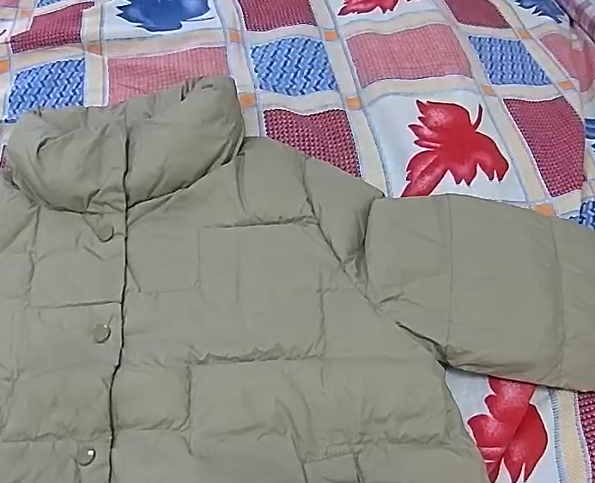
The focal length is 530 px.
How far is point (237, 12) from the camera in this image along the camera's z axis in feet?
2.145

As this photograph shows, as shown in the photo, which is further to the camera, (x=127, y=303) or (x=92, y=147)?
(x=92, y=147)

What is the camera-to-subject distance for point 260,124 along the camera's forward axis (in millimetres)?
552

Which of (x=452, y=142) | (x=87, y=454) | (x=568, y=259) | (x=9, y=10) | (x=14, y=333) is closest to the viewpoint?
(x=87, y=454)

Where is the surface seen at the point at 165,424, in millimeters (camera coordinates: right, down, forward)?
(-94, 128, 351)

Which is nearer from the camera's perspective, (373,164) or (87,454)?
(87,454)

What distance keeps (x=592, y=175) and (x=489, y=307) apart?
0.251 metres

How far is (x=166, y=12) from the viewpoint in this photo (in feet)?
2.122

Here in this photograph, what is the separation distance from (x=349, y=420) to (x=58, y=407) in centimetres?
21.3

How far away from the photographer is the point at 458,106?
1.835 feet

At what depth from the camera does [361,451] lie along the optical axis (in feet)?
1.131

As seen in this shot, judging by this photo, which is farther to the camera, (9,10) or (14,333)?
(9,10)

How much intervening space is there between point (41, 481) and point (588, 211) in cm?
55.0

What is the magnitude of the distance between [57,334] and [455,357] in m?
0.307

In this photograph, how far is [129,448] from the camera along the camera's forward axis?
13.15 inches

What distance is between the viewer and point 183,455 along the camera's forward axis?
333mm

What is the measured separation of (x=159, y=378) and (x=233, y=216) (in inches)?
6.15

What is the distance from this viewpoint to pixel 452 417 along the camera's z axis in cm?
36.2

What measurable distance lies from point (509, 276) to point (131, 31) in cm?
51.0

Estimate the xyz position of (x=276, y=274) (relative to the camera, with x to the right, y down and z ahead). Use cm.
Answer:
(-1.7, 2.6, 42.5)

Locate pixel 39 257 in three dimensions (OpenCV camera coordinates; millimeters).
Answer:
(-228, 6, 435)

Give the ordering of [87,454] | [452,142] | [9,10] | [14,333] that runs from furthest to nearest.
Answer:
[9,10]
[452,142]
[14,333]
[87,454]

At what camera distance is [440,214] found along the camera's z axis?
457 mm
